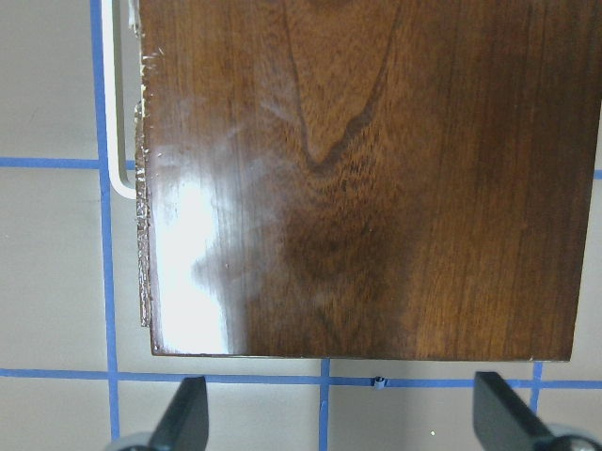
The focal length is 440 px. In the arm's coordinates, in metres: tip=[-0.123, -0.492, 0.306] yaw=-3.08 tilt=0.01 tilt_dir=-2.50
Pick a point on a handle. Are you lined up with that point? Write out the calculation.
Handle: pixel (116, 157)
Going straight down, the gripper lands at: (324, 304)
Error right in the picture ≈ -0.140 m
Error up in the picture ≈ 0.093 m
Picture right, in the arm's axes = (cos(yaw), sin(yaw)) = (cos(-3.08), sin(-3.08)) = (-0.998, -0.062)
Picture up, in the arm's axes = (-sin(yaw), cos(yaw)) = (0.062, -0.998)
Move = error right · picture right + error up · picture up = -0.140 · (-0.998, -0.062) + 0.093 · (0.062, -0.998) = (0.145, -0.084) m
Goal = tip + move = (-0.123, -0.492) + (0.145, -0.084) = (0.022, -0.576) m
Length of the move = √(0.145² + (-0.084)²) = 0.168 m
Lined up (within 0.02 m)? 0.168 ≥ 0.02, so no
